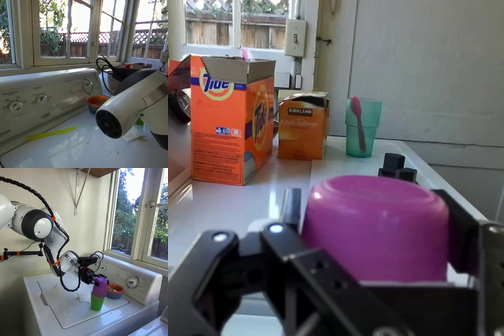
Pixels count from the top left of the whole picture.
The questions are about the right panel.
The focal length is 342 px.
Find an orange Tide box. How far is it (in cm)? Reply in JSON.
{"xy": [222, 139], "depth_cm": 59.6}
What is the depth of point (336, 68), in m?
1.204
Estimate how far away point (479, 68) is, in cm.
118.5
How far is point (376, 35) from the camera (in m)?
1.167
